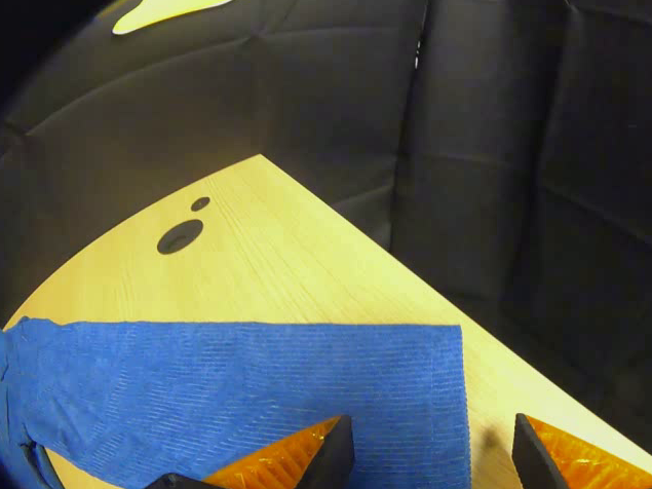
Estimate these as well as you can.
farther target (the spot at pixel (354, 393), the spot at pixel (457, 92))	The spot at pixel (457, 92)
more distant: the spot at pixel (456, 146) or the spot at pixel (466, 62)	The spot at pixel (456, 146)
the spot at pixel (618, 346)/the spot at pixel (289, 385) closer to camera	The spot at pixel (289, 385)
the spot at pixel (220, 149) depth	0.450 metres
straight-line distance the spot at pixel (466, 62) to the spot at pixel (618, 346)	0.634 metres
